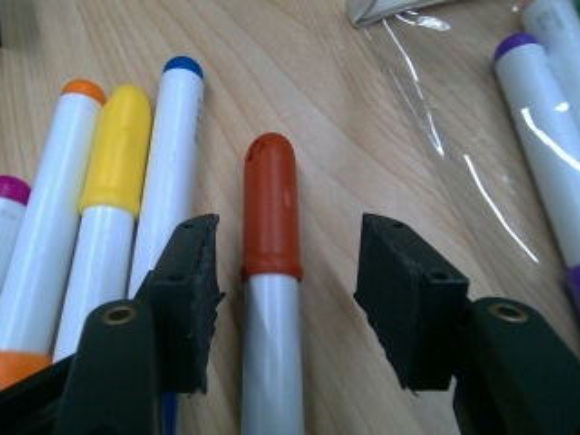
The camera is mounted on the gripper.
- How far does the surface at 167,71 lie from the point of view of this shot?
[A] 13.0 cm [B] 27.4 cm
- [A] 13.0 cm
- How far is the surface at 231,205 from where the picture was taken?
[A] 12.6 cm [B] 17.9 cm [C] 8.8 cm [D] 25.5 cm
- [A] 12.6 cm
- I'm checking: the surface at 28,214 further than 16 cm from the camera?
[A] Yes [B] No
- [B] No
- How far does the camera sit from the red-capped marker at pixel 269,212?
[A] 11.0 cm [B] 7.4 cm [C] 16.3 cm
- [A] 11.0 cm
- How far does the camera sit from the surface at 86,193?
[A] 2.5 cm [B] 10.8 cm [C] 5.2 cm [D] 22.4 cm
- [B] 10.8 cm
